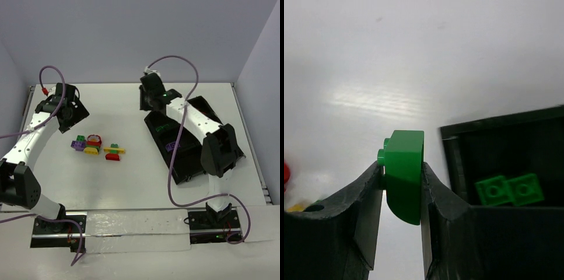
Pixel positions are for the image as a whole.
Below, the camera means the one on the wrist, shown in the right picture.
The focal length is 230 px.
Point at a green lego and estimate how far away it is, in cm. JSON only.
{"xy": [406, 157], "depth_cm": 12.5}
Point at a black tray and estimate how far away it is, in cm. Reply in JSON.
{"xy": [498, 125], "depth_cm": 26.4}
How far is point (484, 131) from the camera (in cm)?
28.2
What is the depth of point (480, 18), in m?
0.279
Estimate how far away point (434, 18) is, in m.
0.288
